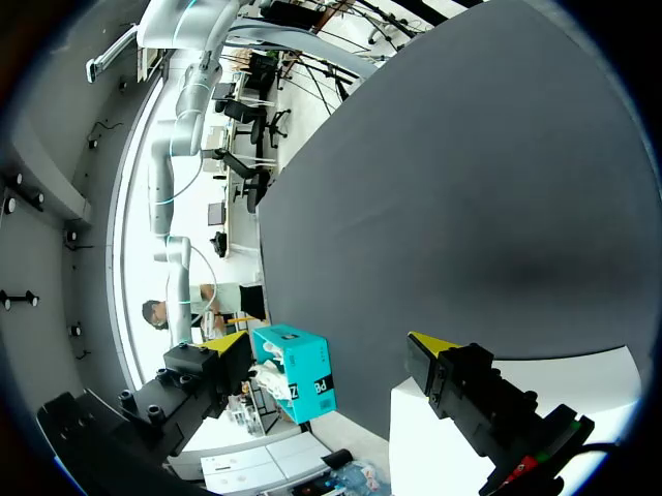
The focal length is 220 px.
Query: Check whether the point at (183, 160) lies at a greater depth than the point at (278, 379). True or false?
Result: True
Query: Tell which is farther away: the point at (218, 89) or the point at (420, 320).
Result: The point at (218, 89)
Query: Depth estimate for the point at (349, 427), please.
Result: 184.6 centimeters
